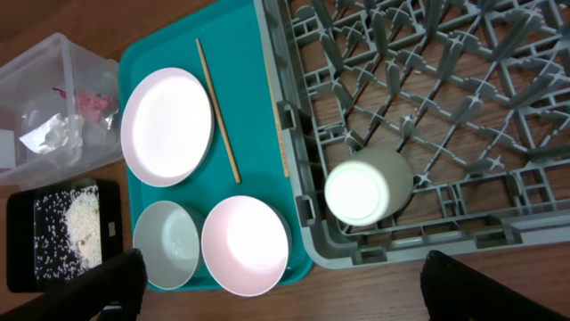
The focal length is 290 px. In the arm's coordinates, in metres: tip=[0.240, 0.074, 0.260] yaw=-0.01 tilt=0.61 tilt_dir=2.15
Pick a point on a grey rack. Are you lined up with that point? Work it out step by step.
Grey rack: pixel (446, 89)
Going straight down, the gripper lands at: (353, 212)
Offset right in the picture ~ 0.091 m
Offset up in the picture ~ 0.129 m
Picture right, in the arm's axes = (cos(yaw), sin(yaw)) = (cos(-0.01), sin(-0.01)) = (1.000, -0.010)
Picture up, in the arm's axes = (-sin(yaw), cos(yaw)) = (0.010, 1.000)
Move = offset right * picture right + offset up * picture up = 0.091 * (1.000, -0.010) + 0.129 * (0.010, 1.000) = (0.092, 0.128) m
Goal = tip + move = (0.240, 0.074) + (0.092, 0.128) = (0.332, 0.202) m
Length of the move = sqrt(0.092**2 + 0.128**2) = 0.158 m
Lined up (within 0.02 m)? 0.158 >= 0.02, so no
